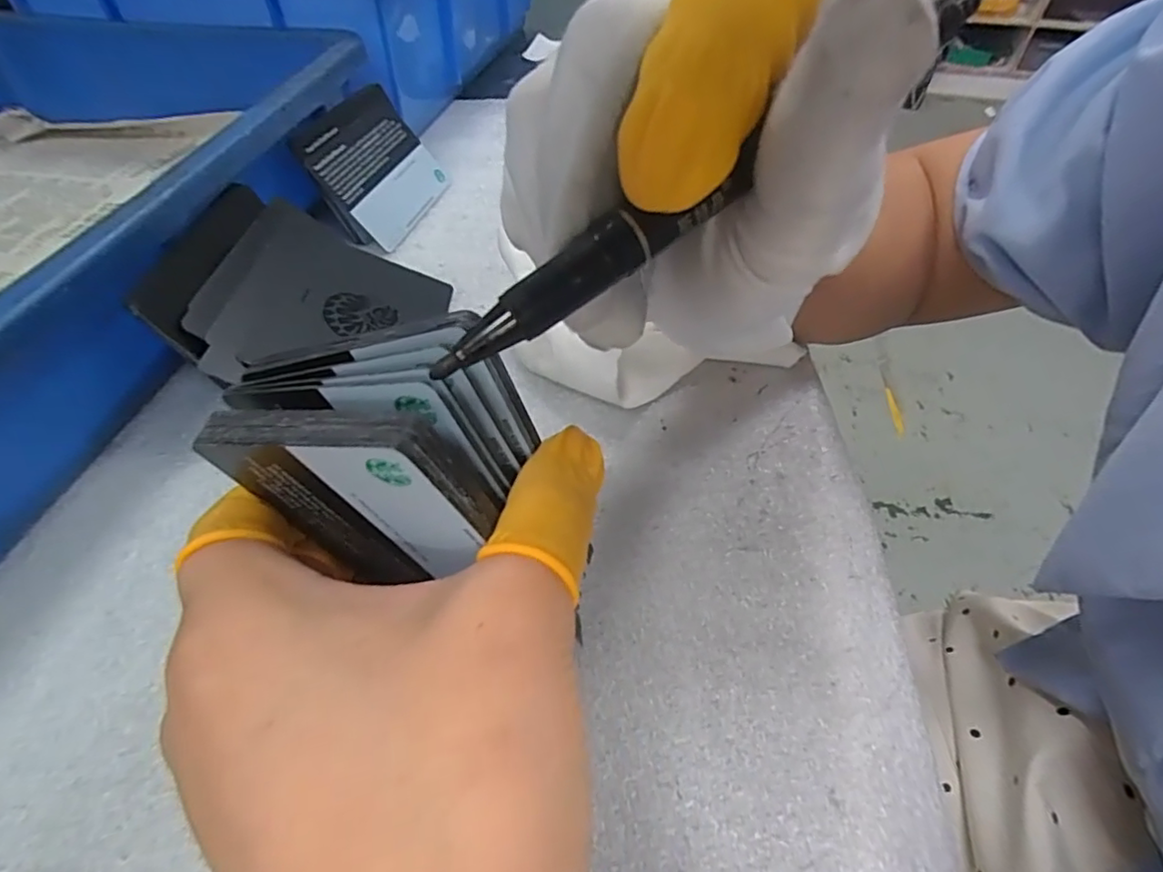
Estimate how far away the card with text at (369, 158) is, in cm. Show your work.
Edges: (311, 118), (403, 241)
Actual span ≈ 8.0 cm
Span in pixels = √((403 − 311)² + (241 − 118)²) = 154 px
Focal length ≈ 590 px
Distance = focal length × actual span / span in pixels = 590 × 8.0 / 154 = 30.6 cm
